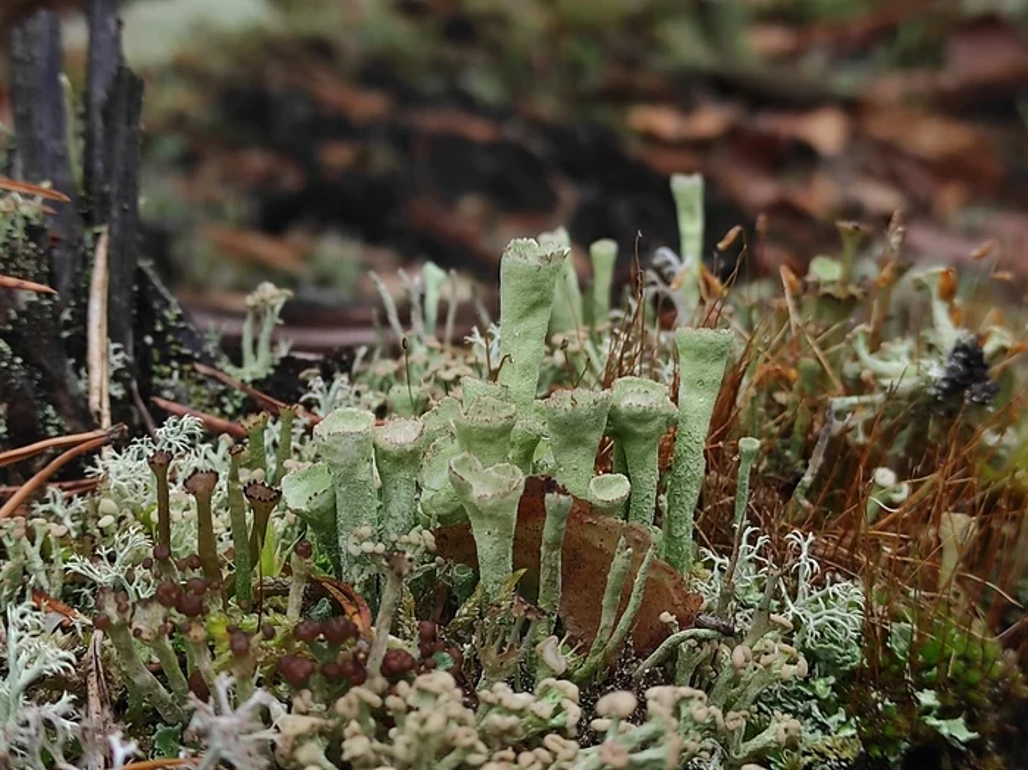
I'd like the real length of the wood fragment @ (99, 337), please. Tell me briefly. Answer: Around 0.9 inches long.
What's the real length of the green cup lichen @ (692, 437), longest dimension? Tell me briefly. Answer: Roughly 0.9 inches.
Actual length of the green lichen cup with ragged edge @ (350, 475), please. Answer in a sentence. Answer: It measures roughly 0.6 inches.
